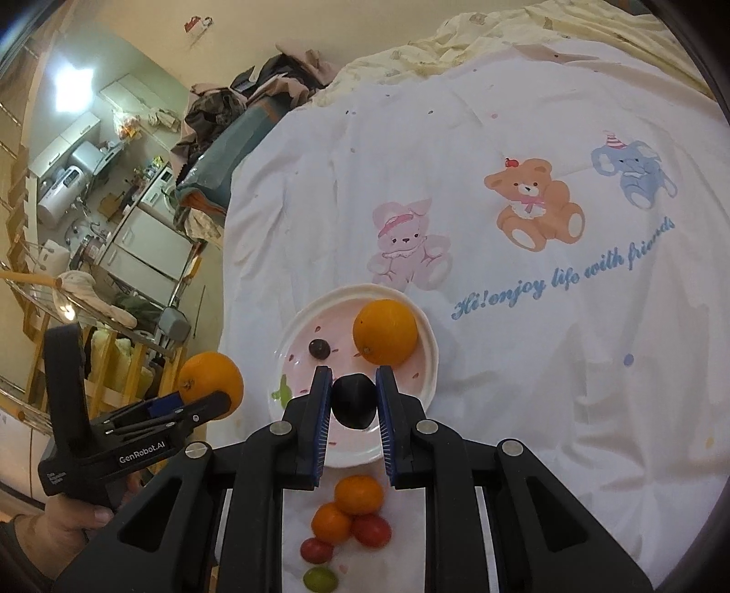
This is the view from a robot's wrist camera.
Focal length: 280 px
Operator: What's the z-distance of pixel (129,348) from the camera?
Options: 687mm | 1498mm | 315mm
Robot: 1498mm
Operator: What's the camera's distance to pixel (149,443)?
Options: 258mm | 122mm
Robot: 122mm
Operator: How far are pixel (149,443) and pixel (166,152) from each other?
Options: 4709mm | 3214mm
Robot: 3214mm
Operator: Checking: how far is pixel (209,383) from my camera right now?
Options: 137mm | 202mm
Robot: 202mm
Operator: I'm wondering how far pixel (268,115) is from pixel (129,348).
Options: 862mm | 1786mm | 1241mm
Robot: 1786mm
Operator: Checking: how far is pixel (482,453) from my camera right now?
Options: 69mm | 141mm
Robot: 69mm
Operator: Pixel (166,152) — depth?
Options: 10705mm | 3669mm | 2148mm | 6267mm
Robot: 2148mm
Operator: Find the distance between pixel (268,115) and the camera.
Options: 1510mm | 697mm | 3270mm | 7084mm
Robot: 697mm
